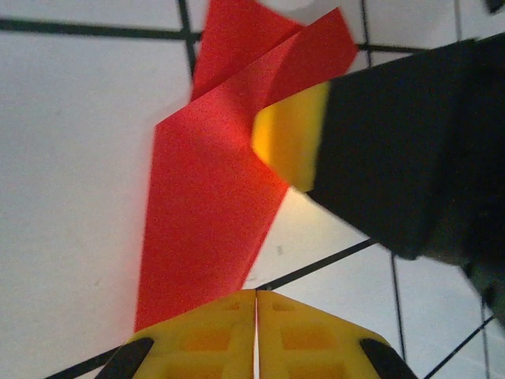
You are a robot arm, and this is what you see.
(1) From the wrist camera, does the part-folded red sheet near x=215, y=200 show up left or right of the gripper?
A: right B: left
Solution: B
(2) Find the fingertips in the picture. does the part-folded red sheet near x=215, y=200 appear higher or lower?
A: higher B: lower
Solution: A
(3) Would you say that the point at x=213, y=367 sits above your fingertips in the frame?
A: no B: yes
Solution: A
